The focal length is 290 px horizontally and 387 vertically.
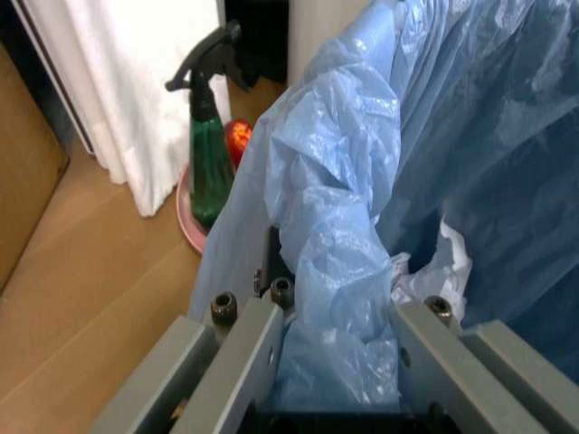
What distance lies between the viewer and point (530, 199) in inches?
7.58

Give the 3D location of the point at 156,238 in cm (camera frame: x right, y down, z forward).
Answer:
(-20.2, 2.4, 45.4)

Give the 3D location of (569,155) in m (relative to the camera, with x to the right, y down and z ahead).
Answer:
(0.168, -0.027, 0.171)

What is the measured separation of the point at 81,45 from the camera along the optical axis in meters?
0.31

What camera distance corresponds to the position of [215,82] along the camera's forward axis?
0.46 metres

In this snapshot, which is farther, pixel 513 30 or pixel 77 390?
pixel 77 390

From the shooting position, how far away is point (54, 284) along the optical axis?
1.355ft

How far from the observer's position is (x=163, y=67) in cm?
38.4

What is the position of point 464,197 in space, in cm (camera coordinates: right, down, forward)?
(13.4, -1.1, 21.7)

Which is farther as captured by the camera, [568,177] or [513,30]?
[568,177]

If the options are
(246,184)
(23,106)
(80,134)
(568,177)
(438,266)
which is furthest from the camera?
(80,134)

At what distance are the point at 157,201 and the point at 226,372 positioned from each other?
43.7 centimetres

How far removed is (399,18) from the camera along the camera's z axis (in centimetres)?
13.7

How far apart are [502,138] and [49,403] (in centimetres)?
49.8

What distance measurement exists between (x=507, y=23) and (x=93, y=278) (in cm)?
49.9

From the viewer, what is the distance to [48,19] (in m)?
0.33

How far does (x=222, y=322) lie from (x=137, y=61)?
13.94 inches

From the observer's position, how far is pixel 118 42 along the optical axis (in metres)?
0.33

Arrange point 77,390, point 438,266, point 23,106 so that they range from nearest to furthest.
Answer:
point 438,266 < point 77,390 < point 23,106

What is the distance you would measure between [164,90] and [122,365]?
0.28 meters

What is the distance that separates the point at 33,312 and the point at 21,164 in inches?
6.23

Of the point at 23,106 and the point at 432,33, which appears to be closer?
the point at 432,33

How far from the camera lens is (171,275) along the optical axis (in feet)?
1.41
